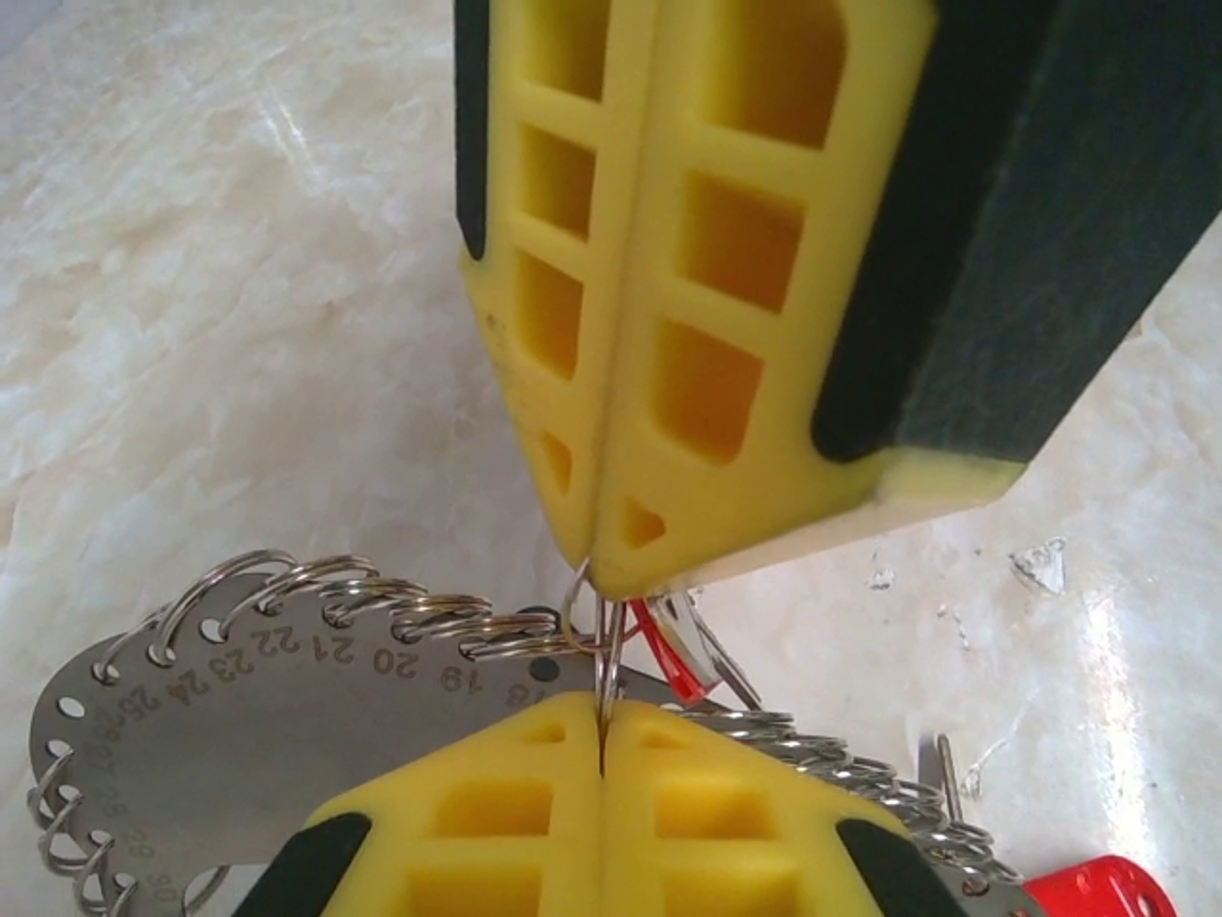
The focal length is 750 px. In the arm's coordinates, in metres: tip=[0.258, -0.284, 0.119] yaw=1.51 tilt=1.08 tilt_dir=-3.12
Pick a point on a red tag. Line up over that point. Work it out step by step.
Red tag: at (1110, 887)
Where the gripper would land: (670, 860)
Gap right in the image ~ 0.093 m
Gap up in the image ~ -0.007 m
Image right, in the arm's axes = (cos(yaw), sin(yaw)) = (cos(1.51), sin(1.51)) = (0.061, 0.998)
Image up, in the arm's axes = (-sin(yaw), cos(yaw)) = (-0.998, 0.061)
Move = gap right * image right + gap up * image up = 0.093 * (0.061, 0.998) + (-0.007) * (-0.998, 0.061) = (0.013, 0.092) m
Target = tip + move = (0.258, -0.284) + (0.013, 0.092) = (0.271, -0.192) m
Distance to move = sqrt(0.013**2 + 0.092**2) = 0.093 m
Already lined up (within 0.02 m)? 0.093 >= 0.02, so no
